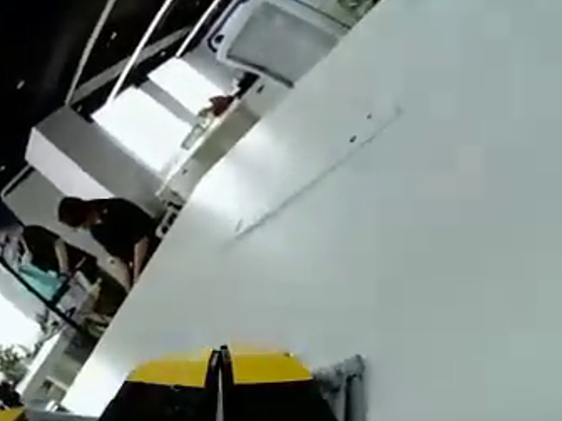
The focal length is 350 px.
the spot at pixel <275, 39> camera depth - 41 inches
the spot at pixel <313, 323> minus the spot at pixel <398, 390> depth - 3 inches
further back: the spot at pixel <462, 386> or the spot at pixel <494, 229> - The spot at pixel <494, 229>
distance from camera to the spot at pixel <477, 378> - 4 inches
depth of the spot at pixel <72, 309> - 73 inches
